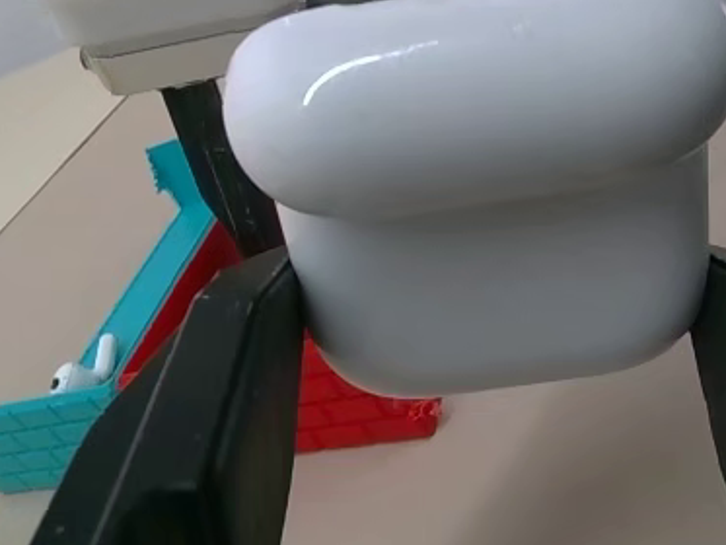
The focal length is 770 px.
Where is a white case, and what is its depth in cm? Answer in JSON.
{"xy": [481, 156], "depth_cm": 7.2}
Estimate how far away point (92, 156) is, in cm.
44.6
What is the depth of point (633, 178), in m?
0.08
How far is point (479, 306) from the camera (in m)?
0.09
